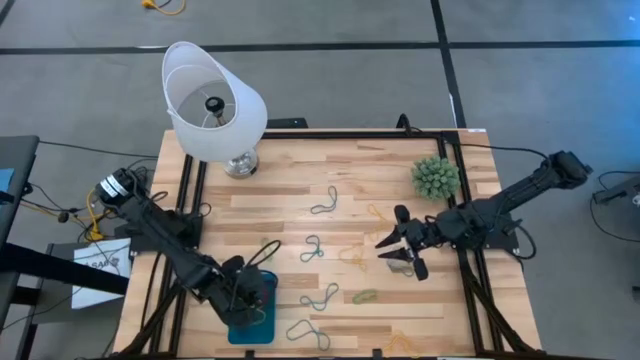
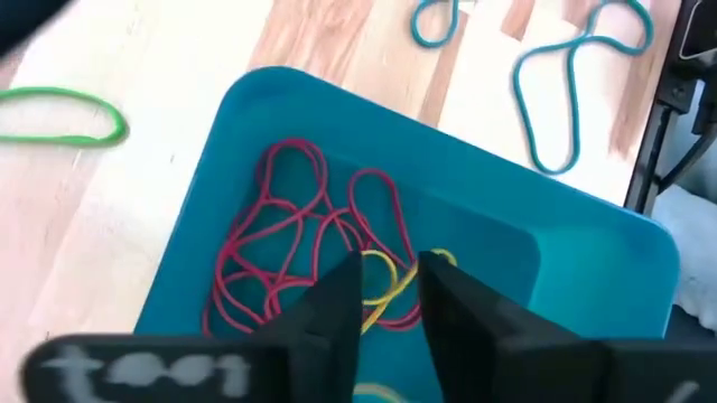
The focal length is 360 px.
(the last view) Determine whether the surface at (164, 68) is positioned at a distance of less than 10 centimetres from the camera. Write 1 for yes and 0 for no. 0
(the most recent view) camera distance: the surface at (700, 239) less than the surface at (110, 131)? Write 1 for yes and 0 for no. 0
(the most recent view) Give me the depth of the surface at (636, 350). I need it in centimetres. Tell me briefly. Estimated at 3.6 centimetres.
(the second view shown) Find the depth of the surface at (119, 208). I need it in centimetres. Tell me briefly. Roughly 16.3 centimetres from the viewpoint.
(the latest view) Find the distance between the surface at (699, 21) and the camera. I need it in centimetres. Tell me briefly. It's roughly 22.2 centimetres from the lens.
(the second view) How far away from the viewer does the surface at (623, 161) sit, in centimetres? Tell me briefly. I'd estimate 22.2 centimetres.
